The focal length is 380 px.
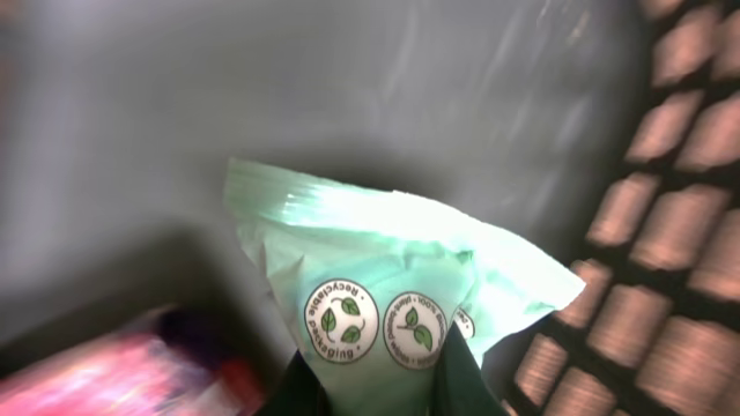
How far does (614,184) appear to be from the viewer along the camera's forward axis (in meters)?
0.159

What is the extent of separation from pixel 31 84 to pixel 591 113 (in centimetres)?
24.4

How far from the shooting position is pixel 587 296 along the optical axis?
0.151 m

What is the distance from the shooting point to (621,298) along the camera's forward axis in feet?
0.452

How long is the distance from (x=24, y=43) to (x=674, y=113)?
25.6cm

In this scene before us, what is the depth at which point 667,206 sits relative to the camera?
0.436 ft

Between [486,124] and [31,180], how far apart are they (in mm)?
204

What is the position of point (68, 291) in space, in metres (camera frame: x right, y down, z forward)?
(-0.145, 0.040, 0.178)

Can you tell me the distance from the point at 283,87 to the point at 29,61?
0.102 metres

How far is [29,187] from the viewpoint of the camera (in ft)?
0.532

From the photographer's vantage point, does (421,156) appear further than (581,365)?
Yes

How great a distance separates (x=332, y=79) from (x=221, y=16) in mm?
55

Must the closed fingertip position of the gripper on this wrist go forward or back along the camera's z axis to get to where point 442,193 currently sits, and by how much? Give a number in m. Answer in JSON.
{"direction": "forward", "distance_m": 0.084}

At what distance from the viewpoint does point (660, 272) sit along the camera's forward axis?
0.128 meters

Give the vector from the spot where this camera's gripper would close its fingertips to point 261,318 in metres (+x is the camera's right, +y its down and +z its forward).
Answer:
(-0.054, 0.021, 0.092)

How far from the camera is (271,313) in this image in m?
0.187

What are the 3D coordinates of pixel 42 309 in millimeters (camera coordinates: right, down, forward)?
(-155, 47, 175)

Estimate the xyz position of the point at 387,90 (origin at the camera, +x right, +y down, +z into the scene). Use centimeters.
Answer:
(0.8, -5.4, 17.1)

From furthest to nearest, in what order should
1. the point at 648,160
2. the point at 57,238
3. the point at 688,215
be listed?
the point at 57,238 > the point at 648,160 > the point at 688,215

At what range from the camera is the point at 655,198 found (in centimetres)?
13.9

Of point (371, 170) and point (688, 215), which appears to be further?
point (371, 170)

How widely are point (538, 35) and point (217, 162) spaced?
0.157 m

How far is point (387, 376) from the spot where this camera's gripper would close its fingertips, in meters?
0.026

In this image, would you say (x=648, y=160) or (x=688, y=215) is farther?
(x=648, y=160)

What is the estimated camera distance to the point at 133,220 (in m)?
0.178

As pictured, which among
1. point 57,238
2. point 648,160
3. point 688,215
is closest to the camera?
point 688,215

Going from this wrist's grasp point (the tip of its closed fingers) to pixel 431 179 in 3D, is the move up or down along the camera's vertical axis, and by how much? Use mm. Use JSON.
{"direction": "up", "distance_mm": 48}
